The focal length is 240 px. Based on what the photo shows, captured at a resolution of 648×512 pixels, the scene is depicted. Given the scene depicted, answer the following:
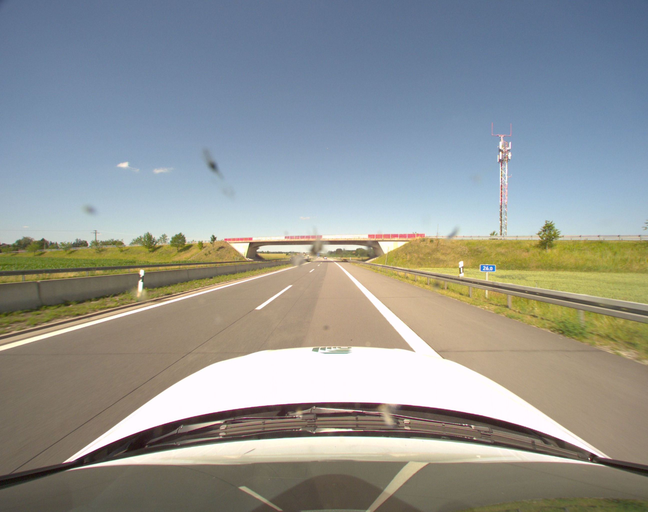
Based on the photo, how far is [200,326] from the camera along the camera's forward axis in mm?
5477

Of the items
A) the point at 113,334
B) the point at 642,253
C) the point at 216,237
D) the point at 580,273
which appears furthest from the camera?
the point at 216,237

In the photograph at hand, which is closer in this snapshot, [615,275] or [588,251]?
[615,275]

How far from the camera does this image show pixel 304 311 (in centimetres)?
685

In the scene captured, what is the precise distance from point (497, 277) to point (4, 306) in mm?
32762

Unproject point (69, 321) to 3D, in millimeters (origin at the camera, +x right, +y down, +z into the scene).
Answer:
(-6717, 1711, 6294)

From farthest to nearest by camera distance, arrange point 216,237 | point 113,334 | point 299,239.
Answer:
1. point 216,237
2. point 299,239
3. point 113,334

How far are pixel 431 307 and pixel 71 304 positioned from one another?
35.5 feet

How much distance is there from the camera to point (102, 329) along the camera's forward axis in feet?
17.6

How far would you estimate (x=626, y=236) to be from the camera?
40677 millimetres

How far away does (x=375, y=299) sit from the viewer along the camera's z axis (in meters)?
8.87

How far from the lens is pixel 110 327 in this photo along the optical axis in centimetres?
547

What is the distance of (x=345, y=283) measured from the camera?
46.5ft

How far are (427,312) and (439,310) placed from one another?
462 millimetres

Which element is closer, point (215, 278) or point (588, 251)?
point (215, 278)

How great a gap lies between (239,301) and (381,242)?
173ft

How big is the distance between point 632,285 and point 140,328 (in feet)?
103

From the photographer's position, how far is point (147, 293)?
996cm

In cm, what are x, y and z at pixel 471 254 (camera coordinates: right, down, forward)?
(2582, 3, 4387)

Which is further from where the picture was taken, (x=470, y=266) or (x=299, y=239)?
(x=299, y=239)

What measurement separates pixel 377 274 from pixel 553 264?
109 ft

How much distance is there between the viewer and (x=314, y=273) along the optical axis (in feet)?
73.9

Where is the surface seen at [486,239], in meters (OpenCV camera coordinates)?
(30.50, -2.82, 46.68)
